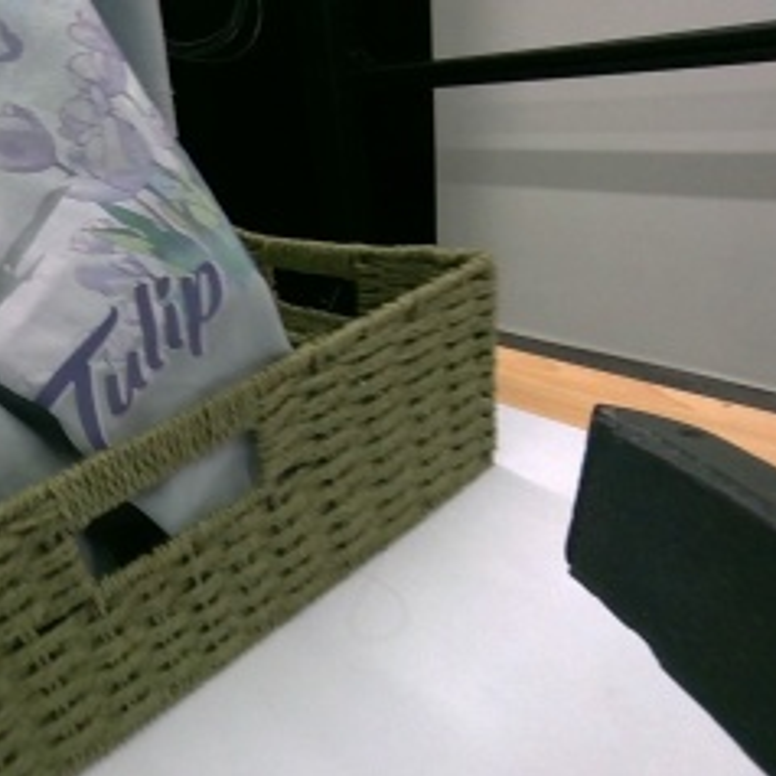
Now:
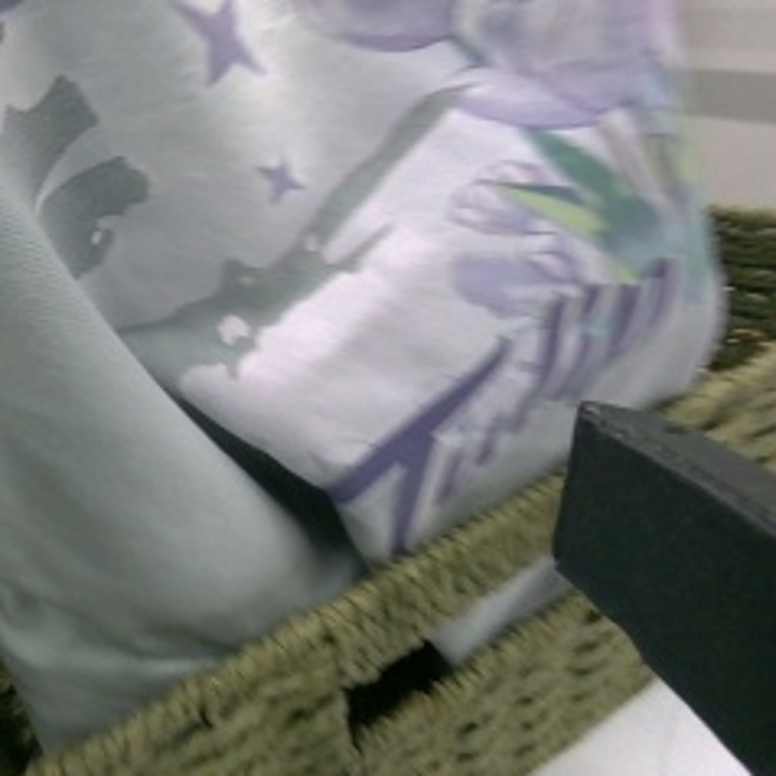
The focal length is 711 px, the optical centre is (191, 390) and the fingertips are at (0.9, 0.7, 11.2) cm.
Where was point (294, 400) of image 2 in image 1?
[7, 350]
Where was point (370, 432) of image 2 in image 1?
[50, 363]
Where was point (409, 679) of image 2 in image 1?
[135, 544]
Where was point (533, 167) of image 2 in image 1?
[107, 220]
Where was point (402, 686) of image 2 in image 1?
[132, 550]
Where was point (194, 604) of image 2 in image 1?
out of view
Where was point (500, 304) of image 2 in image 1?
[105, 289]
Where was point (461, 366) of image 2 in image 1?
[93, 324]
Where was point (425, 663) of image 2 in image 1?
[143, 530]
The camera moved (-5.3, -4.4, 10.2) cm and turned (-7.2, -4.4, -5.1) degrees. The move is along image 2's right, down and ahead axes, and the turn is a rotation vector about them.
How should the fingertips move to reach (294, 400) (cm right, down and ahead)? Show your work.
Same point in image 1: (7, 350)
Lens distortion: small
Corrected for the turn = (7, 350) rotated by (7.2, 4.4, 5.1) degrees = (70, 247)
Shift in x = 70 - 294 = -224 px
Pixels from centre = 70 - 191 = -121 px
Depth = (focal length · move right - pixels from centre · move ahead) / shift = (711 · (-5.3) - (-121) · 10.2) / (-224) = (-3768.3 - (-1234.2)) / (-224) = -2534.1 / (-224) = 11.3 cm
Right of the camera = (x - centre x) · depth / focal length = (294 - 191) · 11.3 / 711 = 1.6 cm
Down from the camera = (y - centre y) · depth / focal length = (400 - 390) · 11.3 / 711 = 0.2 cm
From the fingertips = (right, down, depth) - fingertips = (1.6, 0.2, 11.3) - (0.9, 0.7, 11.2) = (0.7, -0.5, 0.1) cm
Between the fingers? yes
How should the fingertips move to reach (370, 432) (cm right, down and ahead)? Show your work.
Same point in image 1: (50, 363)
Lens distortion: small
Corrected for the turn = (50, 363) rotated by (7.2, 4.4, 5.1) degrees = (111, 263)
Shift in x = 111 - 370 = -259 px
Pixels from centre = 111 - 191 = -80 px
Depth = (focal length · move right - pixels from centre · move ahead) / shift = (711 · (-5.3) - (-80) · 10.2) / (-259) = (-3768.3 - (-816)) / (-259) = -2952.3 / (-259) = 11.4 cm
Right of the camera = (x - centre x) · depth / focal length = (370 - 191) · 11.4 / 711 = 2.9 cm
Down from the camera = (y - centre y) · depth / focal length = (432 - 390) · 11.4 / 711 = 0.7 cm
From the fingertips = (right, down, depth) - fingertips = (2.9, 0.7, 11.4) - (0.9, 0.7, 11.2) = (2.0, 0.0, 0.2) cm
Between the fingers? yes
